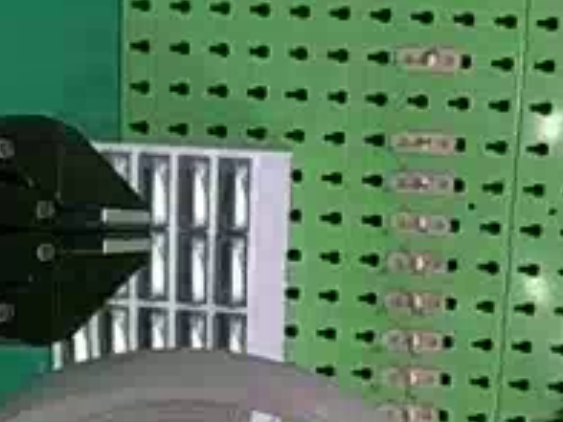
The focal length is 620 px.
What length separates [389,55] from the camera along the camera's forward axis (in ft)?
2.449

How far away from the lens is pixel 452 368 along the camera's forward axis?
759mm

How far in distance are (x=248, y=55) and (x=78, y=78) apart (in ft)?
0.629

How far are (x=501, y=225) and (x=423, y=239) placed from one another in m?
0.097

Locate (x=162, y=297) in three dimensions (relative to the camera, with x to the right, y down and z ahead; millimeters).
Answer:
(-119, 90, 673)

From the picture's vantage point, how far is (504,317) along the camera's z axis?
29.06 inches

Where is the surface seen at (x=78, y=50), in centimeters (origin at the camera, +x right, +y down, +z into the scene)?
(-21.5, -17.5, 73.1)

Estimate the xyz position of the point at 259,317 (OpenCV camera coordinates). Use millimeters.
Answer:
(-21, 116, 690)

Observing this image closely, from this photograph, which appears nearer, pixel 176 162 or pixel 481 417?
pixel 176 162

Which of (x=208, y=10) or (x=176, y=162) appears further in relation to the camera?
(x=208, y=10)

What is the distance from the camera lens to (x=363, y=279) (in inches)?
30.54

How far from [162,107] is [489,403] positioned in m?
0.557

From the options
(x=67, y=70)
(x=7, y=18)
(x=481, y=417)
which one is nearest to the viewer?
(x=7, y=18)

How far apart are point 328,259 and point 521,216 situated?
0.248m

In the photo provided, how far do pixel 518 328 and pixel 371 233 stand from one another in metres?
0.220

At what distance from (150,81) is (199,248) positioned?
0.265 m

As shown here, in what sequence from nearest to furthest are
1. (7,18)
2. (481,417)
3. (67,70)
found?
(7,18) → (67,70) → (481,417)

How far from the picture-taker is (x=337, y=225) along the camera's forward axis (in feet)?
2.556

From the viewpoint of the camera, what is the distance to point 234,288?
2.129ft

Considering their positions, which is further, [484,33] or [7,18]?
[484,33]

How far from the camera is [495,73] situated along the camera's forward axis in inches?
28.15

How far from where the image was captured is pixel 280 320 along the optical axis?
2.539 feet

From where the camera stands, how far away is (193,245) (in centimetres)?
65.7
